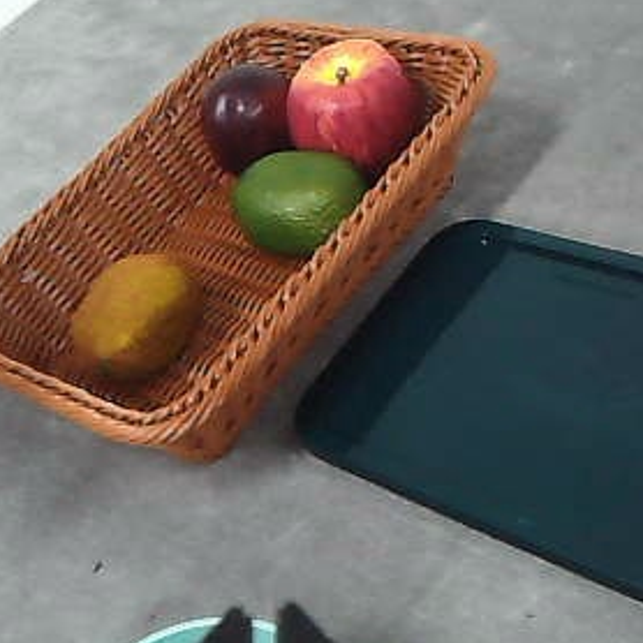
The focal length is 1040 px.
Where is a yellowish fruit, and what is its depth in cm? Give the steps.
Pixel: (137, 311)
Opposite edges: (106, 375), (166, 255)
Apparent span = √((166 - 106)² + (375 - 255)²) = 134 px
Real span ≈ 6.8 cm
Depth = focal length × real span / apparent span = 1040 × 6.8 / 134 = 52.8 cm
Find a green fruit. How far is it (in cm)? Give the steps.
Pixel: (299, 202)
Opposite edges: (250, 241), (335, 156)
Apparent span = √((335 - 250)² + (241 - 156)²) = 120 px
Real span ≈ 6.2 cm
Depth = focal length × real span / apparent span = 1040 × 6.2 / 120 = 53.7 cm
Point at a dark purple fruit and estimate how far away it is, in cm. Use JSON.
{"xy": [246, 112], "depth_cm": 57.3}
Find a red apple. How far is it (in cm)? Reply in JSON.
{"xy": [355, 98], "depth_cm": 53.4}
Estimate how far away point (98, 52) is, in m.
0.819
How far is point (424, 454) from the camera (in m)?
0.464
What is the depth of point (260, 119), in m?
0.571
